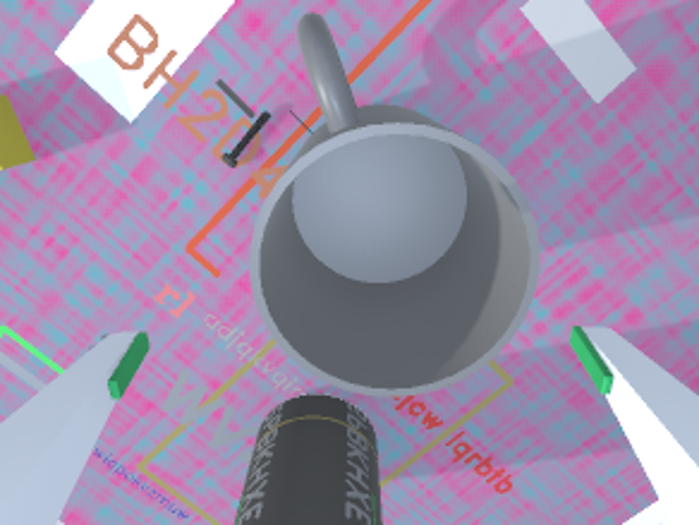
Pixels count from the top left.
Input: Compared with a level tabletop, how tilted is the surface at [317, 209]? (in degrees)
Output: 0 deg
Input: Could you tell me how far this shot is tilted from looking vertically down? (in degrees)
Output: 19 deg
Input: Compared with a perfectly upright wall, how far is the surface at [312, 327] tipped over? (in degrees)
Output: 0 deg
